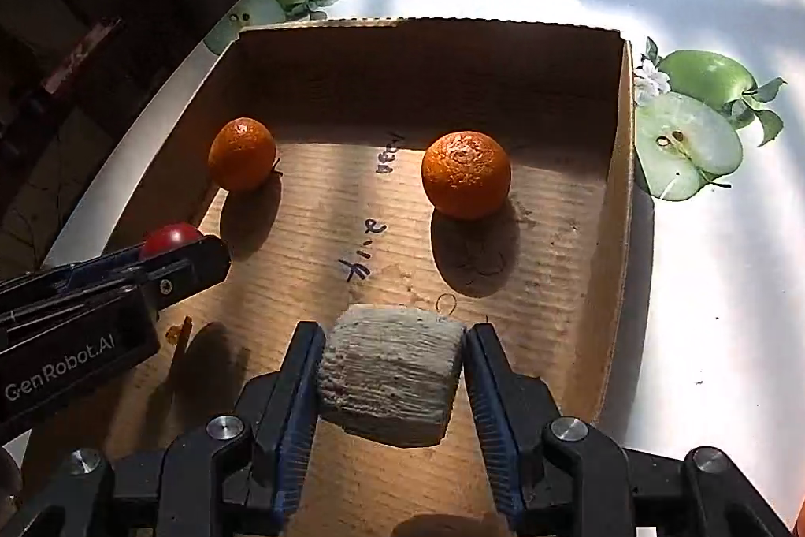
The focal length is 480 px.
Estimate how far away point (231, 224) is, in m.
0.225
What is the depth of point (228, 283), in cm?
20.7
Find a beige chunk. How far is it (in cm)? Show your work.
Location: (391, 361)
Endpoints: (322, 357), (455, 389)
Apparent span = √((455 − 322)² + (389 − 357)²) = 137 px
Physical span ≈ 3.0 cm
Depth = focal length × physical span / apparent span = 480 × 3.0 / 137 = 10.5 cm
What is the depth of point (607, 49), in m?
0.172
